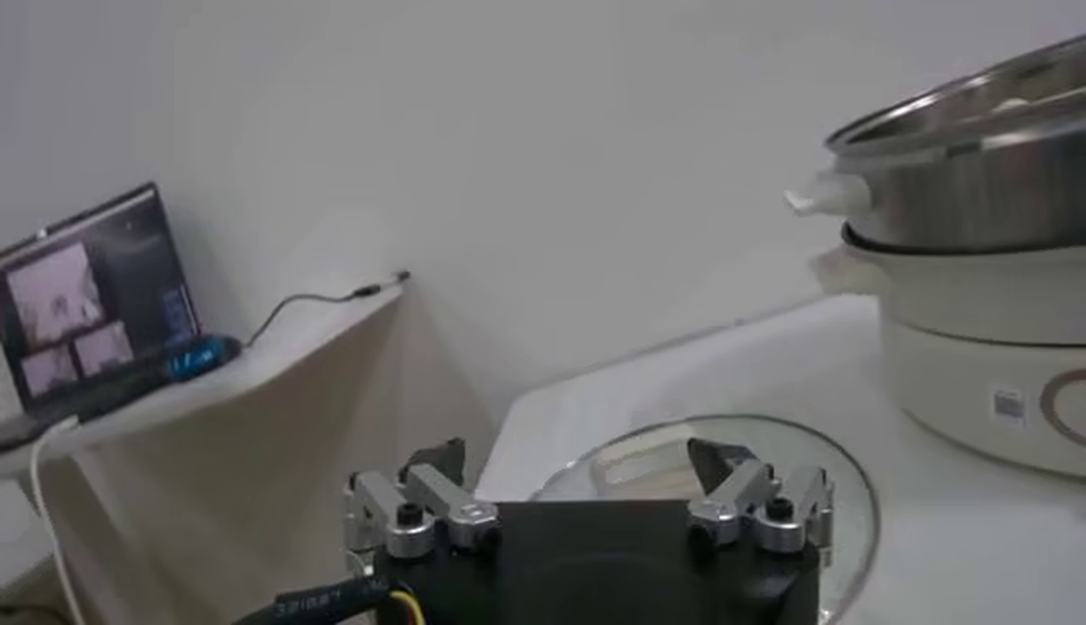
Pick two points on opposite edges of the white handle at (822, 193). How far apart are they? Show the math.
True size ≈ 5.9 cm
Opposite edges: (784, 193), (869, 193)
Size in pixels = 869 - 784 = 85 px
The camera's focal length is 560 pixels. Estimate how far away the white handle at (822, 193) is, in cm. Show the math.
Depth = focal length * true size / size in pixels = 560 * 5.9 / 85 = 38.9 cm
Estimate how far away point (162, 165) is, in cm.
80.8
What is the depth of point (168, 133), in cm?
79.2
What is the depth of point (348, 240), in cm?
79.1
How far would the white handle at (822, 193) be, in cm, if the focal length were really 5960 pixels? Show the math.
Depth = focal length * true size / size in pixels = 5960 * 5.9 / 85 = 413.7 cm
